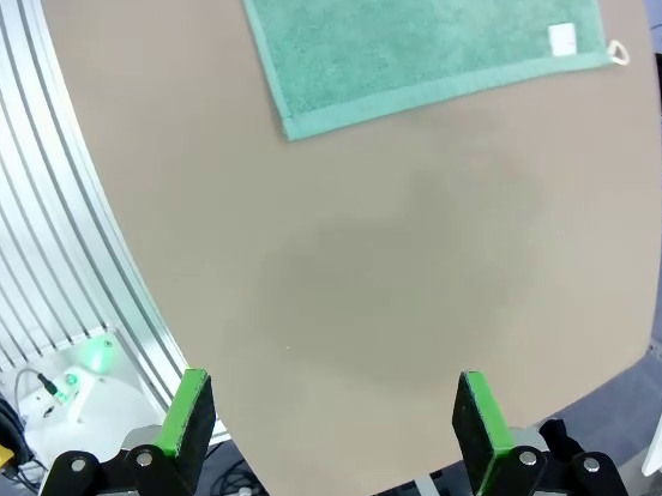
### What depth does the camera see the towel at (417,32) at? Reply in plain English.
The camera is 322 millimetres from the towel at (417,32).

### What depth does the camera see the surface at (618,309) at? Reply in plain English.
The camera is 490 millimetres from the surface at (618,309).

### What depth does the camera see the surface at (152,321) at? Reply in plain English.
The camera is 510 millimetres from the surface at (152,321).

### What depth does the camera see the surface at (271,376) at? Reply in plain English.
The camera is 409 millimetres from the surface at (271,376).

